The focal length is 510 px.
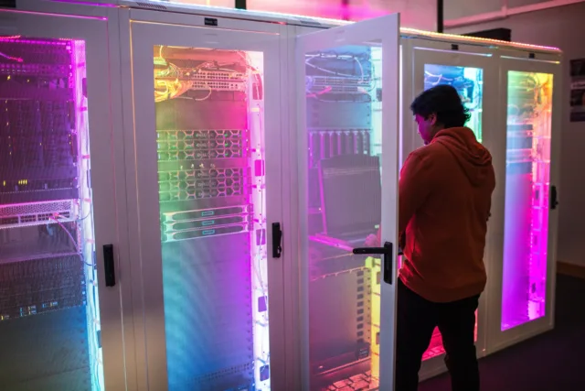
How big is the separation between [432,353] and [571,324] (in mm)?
1603

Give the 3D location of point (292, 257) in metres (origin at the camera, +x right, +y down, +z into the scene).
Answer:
(0.00, 0.32, 2.63)

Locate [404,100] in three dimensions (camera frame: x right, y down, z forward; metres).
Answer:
(0.63, -0.54, 2.90)

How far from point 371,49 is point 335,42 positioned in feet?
0.84

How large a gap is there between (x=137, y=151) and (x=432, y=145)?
3.95 ft

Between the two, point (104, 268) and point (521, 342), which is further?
point (521, 342)

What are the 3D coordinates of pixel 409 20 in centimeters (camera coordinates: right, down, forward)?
(92, -137, 402)

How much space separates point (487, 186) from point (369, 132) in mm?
725

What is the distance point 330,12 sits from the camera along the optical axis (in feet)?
11.9

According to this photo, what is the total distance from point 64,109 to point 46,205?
1.27 feet

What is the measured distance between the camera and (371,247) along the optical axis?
208 cm

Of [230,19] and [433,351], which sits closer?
[230,19]

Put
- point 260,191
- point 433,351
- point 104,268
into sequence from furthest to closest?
point 433,351 > point 260,191 > point 104,268

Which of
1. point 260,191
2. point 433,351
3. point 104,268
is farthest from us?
point 433,351

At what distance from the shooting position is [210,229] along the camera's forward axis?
8.00 feet

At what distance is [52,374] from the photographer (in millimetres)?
2137

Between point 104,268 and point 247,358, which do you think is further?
point 247,358

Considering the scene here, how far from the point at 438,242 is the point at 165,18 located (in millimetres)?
1450

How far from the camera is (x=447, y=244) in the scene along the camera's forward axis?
2035 mm

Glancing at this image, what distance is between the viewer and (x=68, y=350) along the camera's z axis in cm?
216

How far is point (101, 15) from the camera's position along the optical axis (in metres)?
2.00

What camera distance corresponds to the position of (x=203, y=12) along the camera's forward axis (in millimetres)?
2240

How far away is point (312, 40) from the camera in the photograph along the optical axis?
2391mm
